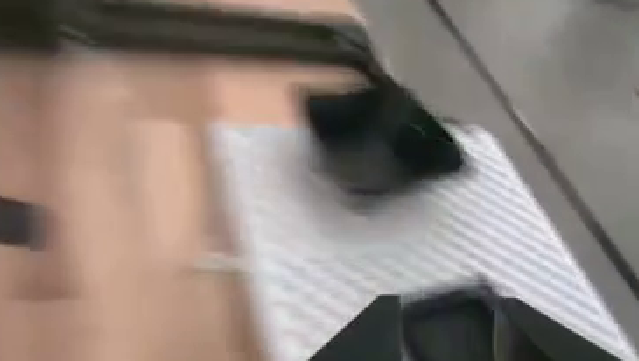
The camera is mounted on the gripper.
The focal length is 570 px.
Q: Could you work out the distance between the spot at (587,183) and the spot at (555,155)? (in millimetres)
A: Straight line: 175 millimetres.
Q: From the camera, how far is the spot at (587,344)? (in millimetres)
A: The spot at (587,344) sits about 78 millimetres away.
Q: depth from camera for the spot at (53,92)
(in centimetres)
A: It's about 55 centimetres away.
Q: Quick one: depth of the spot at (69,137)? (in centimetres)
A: Looks like 51 centimetres.
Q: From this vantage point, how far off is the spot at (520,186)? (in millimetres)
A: Roughly 402 millimetres.
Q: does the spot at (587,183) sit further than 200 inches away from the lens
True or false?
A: False.
